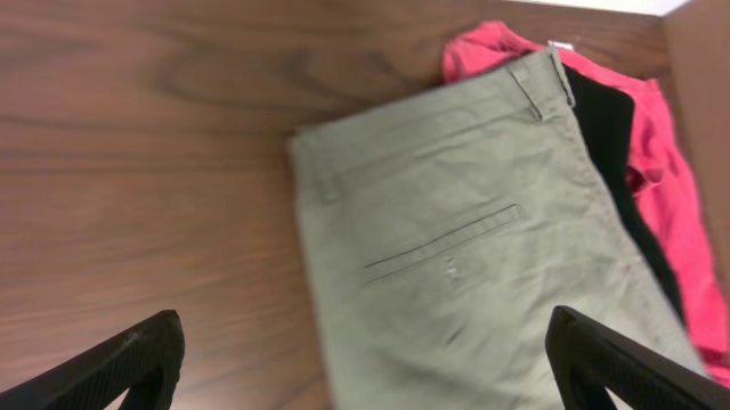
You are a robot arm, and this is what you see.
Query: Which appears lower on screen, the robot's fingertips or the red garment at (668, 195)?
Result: The robot's fingertips are lower in the photo.
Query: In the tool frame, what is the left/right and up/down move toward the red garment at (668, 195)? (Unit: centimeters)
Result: It's 31.4 cm right and 7.8 cm down.
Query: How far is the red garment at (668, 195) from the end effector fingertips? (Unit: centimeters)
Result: About 42.6 cm straight-line.
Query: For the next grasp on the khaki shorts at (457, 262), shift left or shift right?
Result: Right!
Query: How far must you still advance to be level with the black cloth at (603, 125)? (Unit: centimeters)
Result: Close to 26.6 cm.
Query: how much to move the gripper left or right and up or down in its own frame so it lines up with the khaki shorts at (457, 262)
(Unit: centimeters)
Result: It's 7.3 cm right and 8.8 cm down.
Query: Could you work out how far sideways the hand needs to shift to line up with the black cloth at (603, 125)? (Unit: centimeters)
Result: Close to 22.1 cm right.
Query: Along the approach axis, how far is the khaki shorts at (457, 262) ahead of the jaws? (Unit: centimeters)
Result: It's 16.9 cm.
